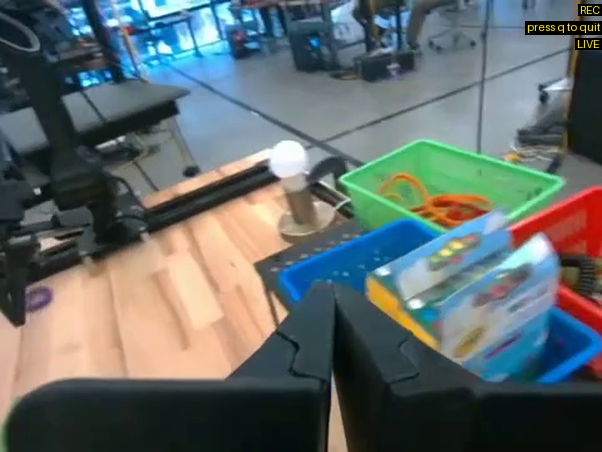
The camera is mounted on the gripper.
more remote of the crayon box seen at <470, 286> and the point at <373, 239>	point at <373, 239>
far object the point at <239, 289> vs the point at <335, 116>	point at <335, 116>
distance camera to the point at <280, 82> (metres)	5.08
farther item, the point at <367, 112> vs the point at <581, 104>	point at <367, 112>
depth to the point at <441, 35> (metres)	5.02
